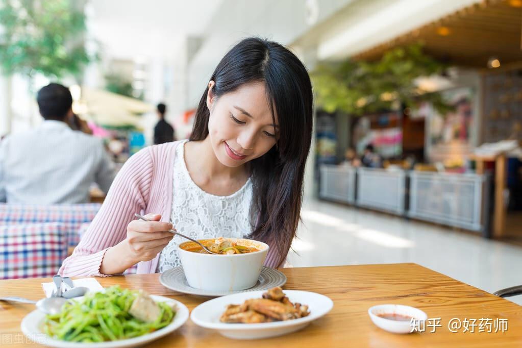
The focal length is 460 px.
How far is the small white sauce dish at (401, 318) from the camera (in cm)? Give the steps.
Edges: (368, 313), (427, 318)
True size ≈ 10.7 cm
Size in the image = √((427 - 368)² + (318 - 313)²) = 59 px
Distance = focal length × true size / size in the image = 460 × 10.7 / 59 = 83.4 cm
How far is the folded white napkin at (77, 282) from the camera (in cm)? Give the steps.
Edges: (42, 289), (100, 283)
True size ≈ 12.6 cm
Size in the image = √((100 - 42)² + (289 - 283)²) = 58 px
Distance = focal length × true size / size in the image = 460 × 12.6 / 58 = 99.9 cm
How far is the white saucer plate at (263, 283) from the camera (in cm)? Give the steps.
Edges: (159, 281), (285, 282)
True size ≈ 28.0 cm
Size in the image = √((285 - 159)² + (282 - 281)²) = 126 px
Distance = focal length × true size / size in the image = 460 × 28.0 / 126 = 102.2 cm
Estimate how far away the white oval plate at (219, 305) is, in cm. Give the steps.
Edges: (190, 314), (331, 310)
True size ≈ 23.8 cm
Size in the image = √((331 - 190)² + (314 - 310)²) = 141 px
Distance = focal length × true size / size in the image = 460 × 23.8 / 141 = 77.6 cm
